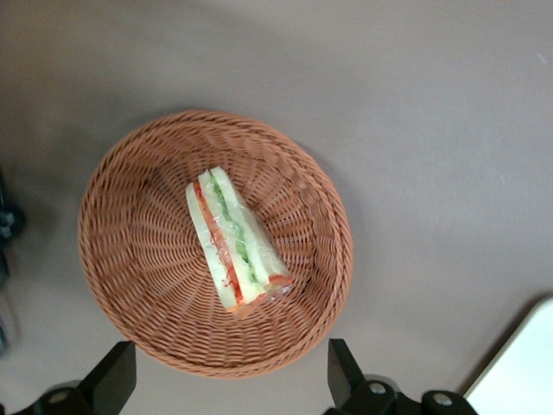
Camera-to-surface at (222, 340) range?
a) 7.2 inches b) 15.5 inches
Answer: b
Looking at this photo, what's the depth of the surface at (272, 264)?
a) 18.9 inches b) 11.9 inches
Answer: b
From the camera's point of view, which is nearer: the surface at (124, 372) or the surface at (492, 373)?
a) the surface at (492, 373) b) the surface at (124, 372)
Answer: b
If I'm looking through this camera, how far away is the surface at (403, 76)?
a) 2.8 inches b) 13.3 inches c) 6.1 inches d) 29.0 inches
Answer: b
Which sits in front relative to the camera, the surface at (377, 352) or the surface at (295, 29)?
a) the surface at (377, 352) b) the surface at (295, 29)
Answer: b
